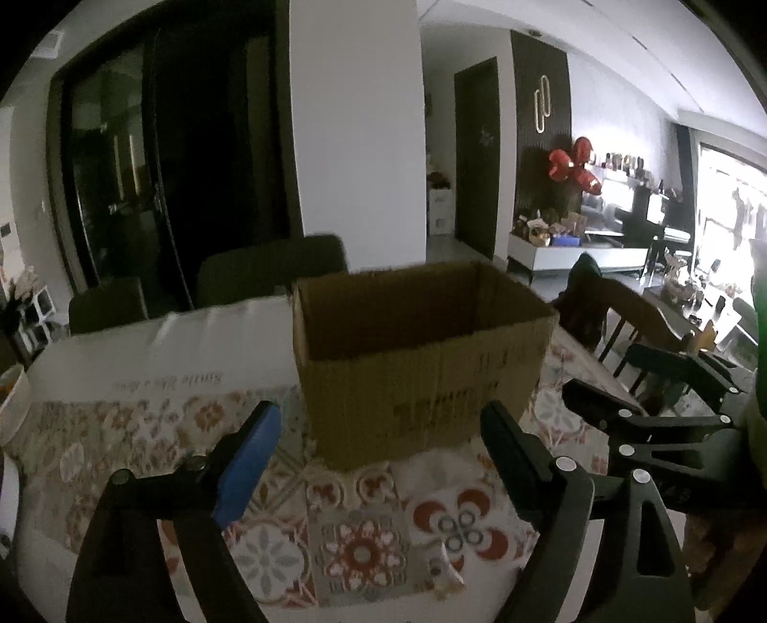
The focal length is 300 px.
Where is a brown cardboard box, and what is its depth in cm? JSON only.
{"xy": [400, 355], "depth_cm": 20.2}
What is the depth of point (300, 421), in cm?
33.6
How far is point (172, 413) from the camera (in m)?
0.336
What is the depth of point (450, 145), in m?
2.996
